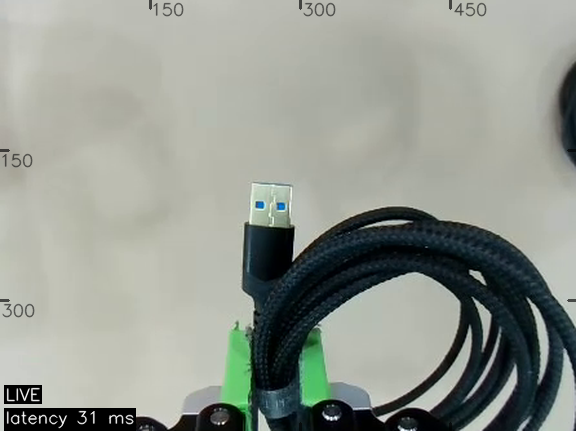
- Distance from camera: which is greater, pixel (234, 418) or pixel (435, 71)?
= pixel (435, 71)
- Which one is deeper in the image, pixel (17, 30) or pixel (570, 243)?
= pixel (570, 243)
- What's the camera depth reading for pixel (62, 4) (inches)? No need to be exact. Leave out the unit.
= 12
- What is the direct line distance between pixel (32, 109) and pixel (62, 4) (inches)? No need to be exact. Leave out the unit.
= 3
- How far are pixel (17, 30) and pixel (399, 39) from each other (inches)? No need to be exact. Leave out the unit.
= 11
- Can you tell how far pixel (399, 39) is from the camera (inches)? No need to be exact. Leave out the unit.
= 13
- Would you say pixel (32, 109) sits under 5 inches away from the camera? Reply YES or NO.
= NO.
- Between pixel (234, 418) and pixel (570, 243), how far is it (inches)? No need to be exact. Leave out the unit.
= 14
